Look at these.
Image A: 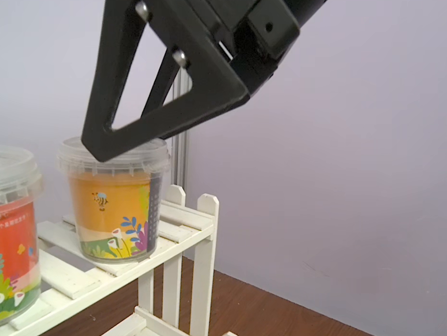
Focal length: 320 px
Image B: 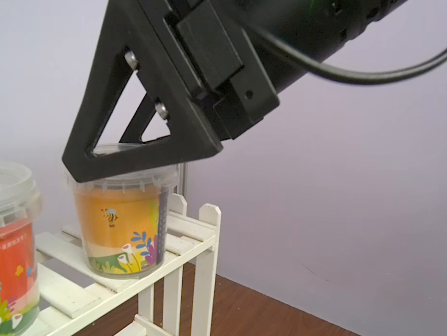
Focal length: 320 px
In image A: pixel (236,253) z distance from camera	75.9 cm
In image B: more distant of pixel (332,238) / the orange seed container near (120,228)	pixel (332,238)
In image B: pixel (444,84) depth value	54.4 cm
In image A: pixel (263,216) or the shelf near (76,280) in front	the shelf near (76,280)
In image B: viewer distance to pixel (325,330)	58.7 cm
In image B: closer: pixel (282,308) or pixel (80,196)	pixel (80,196)
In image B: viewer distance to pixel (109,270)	18.4 cm
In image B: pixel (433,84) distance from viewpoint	55.1 cm
